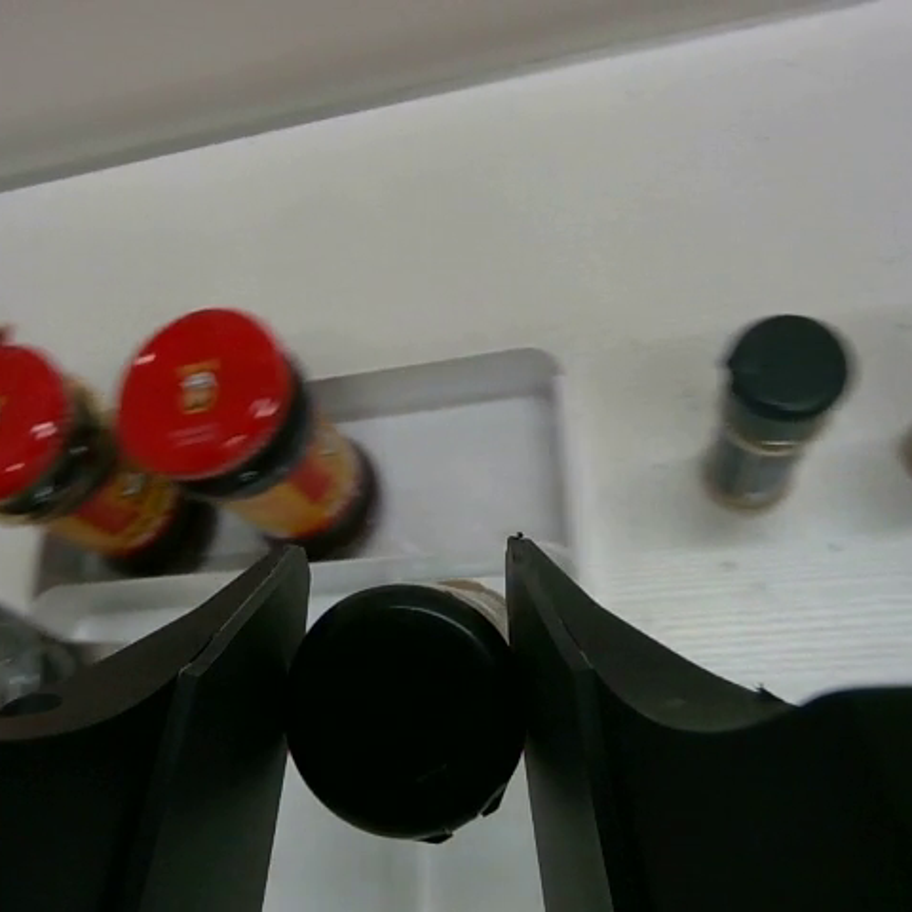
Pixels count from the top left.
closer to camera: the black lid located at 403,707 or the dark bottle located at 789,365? the black lid
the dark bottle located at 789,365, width approximately 3.5 cm
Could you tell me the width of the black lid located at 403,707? approximately 3.5 cm
